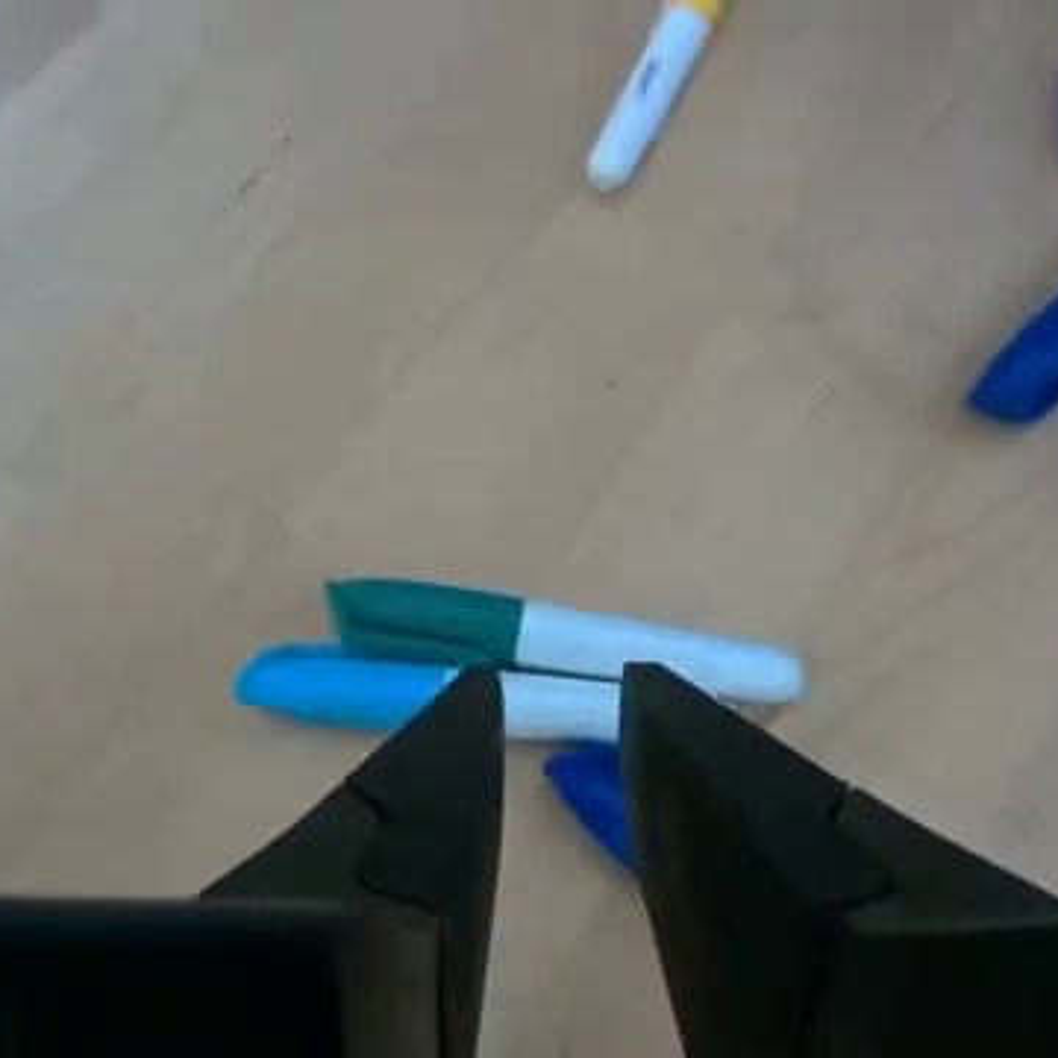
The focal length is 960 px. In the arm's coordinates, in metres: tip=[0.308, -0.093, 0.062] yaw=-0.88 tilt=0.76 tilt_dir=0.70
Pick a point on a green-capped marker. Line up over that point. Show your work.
Green-capped marker: pixel (407, 618)
Going straight down, the gripper lands at: (502, 796)
Gap right in the picture ≈ -0.017 m
Gap up in the picture ≈ 0.030 m
Picture right, in the arm's axes = (cos(yaw), sin(yaw)) = (cos(-0.88), sin(-0.88)) = (0.637, -0.771)
Picture up, in the arm's axes = (-sin(yaw), cos(yaw)) = (0.771, 0.637)
Move = gap right · picture right + gap up · picture up = -0.017 · (0.637, -0.771) + 0.030 · (0.771, 0.637) = (0.012, 0.032) m
Goal = tip + move = (0.308, -0.093) + (0.012, 0.032) = (0.320, -0.061) m
Distance to move = √(0.012² + 0.032²) = 0.034 m
Lined up before the move (within 0.02 m)? 0.034 ≥ 0.02, so no
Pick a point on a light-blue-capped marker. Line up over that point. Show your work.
Light-blue-capped marker: pixel (307, 680)
Going straight down, the gripper lands at: (502, 796)
Gap right in the picture ≈ -0.035 m
Gap up in the picture ≈ 0.019 m
Picture right, in the arm's axes = (cos(yaw), sin(yaw)) = (cos(-0.88), sin(-0.88)) = (0.637, -0.771)
Picture up, in the arm's axes = (-sin(yaw), cos(yaw)) = (0.771, 0.637)
Move = gap right · picture right + gap up · picture up = -0.035 · (0.637, -0.771) + 0.019 · (0.771, 0.637) = (-0.008, 0.039) m
Goal = tip + move = (0.308, -0.093) + (-0.008, 0.039) = (0.300, -0.054) m
Distance to move = √((-0.008)² + 0.039²) = 0.040 m
Lined up before the move (within 0.02 m)? 0.040 ≥ 0.02, so no
